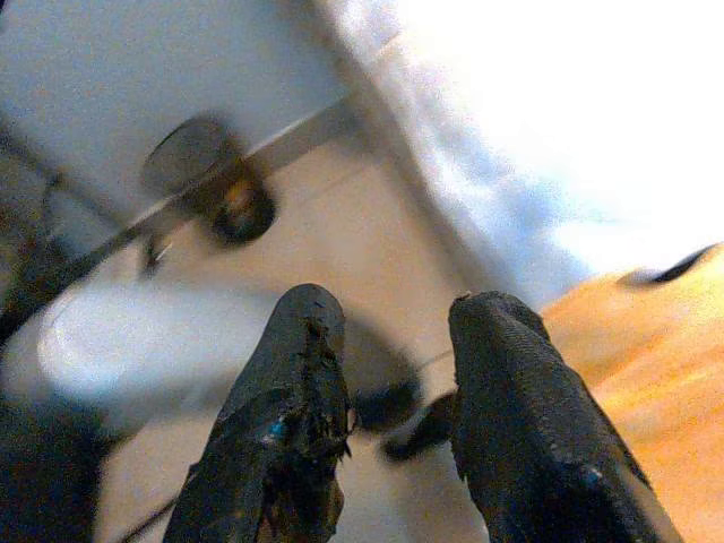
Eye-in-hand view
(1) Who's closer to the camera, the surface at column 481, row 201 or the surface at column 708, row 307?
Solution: the surface at column 708, row 307
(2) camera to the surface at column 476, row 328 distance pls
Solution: 0.083 m
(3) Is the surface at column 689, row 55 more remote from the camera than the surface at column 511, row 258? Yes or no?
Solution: no
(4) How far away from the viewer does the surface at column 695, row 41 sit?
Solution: 0.221 m
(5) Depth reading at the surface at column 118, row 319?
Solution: 0.302 m
